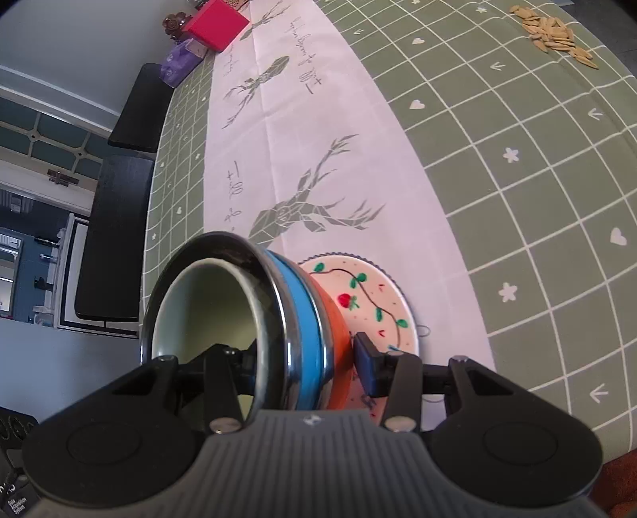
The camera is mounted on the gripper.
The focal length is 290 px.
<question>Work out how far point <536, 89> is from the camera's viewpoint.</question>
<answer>Approx. 0.172 meters</answer>
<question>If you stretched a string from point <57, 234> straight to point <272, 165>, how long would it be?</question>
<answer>Approx. 2.275 meters</answer>
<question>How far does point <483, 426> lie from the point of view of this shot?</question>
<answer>Approx. 0.051 meters</answer>
